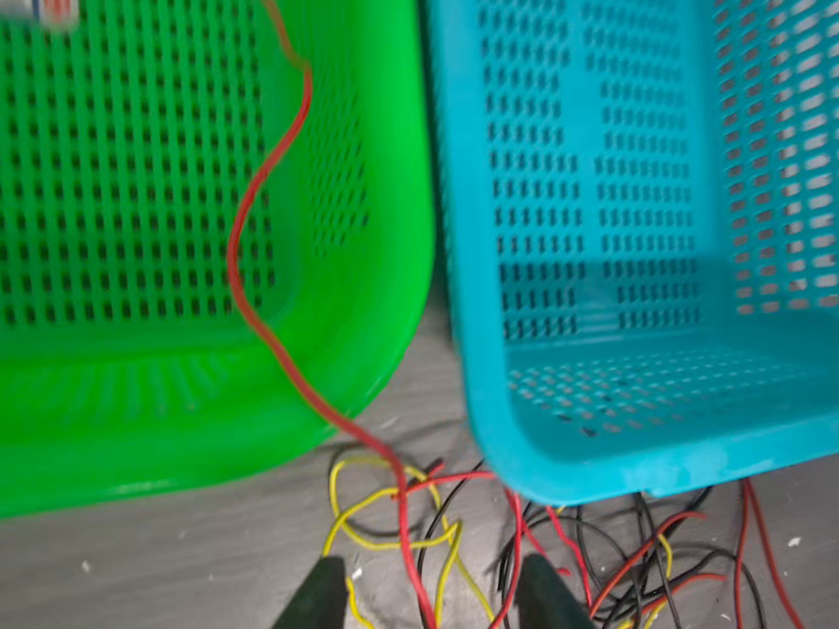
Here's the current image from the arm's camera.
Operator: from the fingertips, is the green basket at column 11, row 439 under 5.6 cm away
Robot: No.
